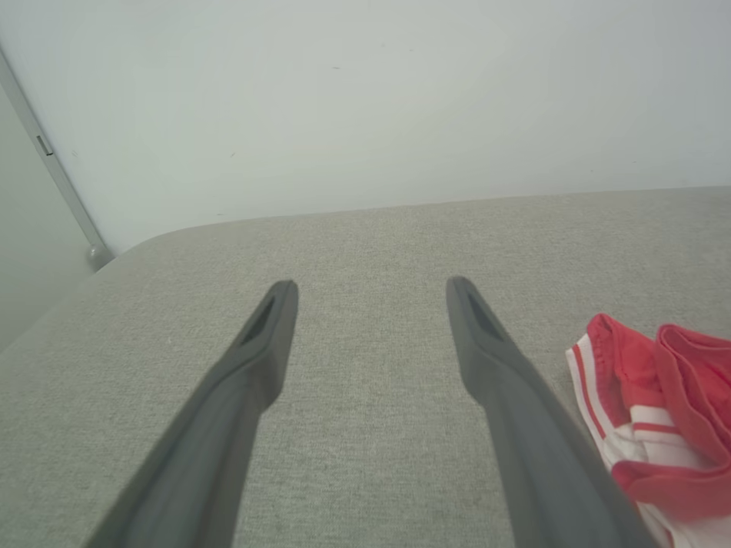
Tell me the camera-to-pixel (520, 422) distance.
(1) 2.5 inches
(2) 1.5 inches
(1) 2.5 inches
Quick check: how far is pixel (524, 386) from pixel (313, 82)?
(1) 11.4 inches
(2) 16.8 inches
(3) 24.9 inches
(3) 24.9 inches
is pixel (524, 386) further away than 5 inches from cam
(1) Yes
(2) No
(2) No
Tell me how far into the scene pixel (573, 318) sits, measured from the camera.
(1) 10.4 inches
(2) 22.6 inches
(1) 10.4 inches
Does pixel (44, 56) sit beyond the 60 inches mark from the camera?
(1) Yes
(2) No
(2) No
